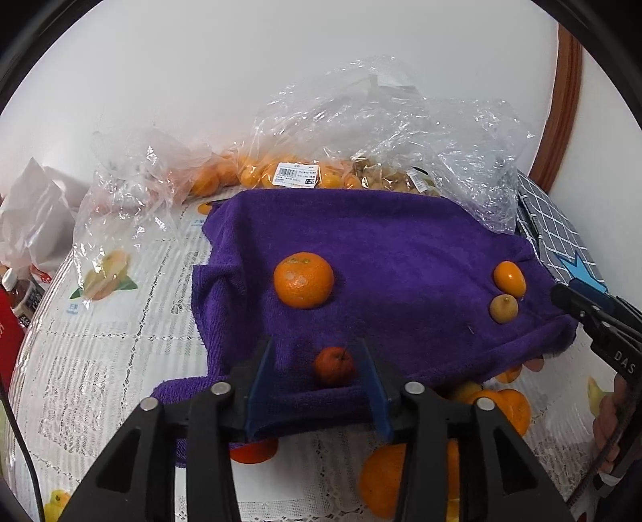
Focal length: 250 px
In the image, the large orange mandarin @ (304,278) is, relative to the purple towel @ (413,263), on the left.
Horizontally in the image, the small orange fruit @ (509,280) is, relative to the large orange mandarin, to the right.
